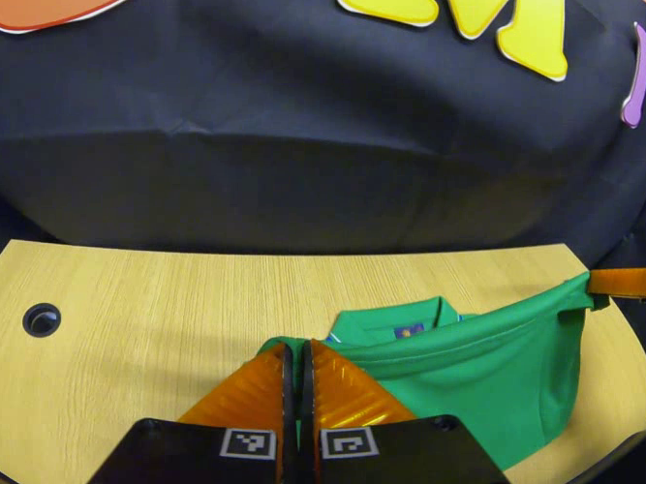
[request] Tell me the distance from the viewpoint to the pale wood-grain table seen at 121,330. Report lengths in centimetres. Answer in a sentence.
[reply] The distance between the lens and the pale wood-grain table seen at 121,330 is 26.0 centimetres.
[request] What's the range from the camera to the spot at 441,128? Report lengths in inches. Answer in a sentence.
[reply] In this image, the depth of the spot at 441,128 is roughly 12.4 inches.
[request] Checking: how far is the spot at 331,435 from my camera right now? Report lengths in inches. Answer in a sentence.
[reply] The camera is separated from the spot at 331,435 by 2.7 inches.
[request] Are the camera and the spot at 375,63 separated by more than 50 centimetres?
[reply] no
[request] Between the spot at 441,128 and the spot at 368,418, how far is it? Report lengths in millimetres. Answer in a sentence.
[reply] The 3D distance between the spot at 368,418 and the spot at 441,128 comes to 336 millimetres.
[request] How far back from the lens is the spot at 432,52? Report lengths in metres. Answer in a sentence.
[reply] From the viewpoint of this photo, the spot at 432,52 is 0.254 metres away.
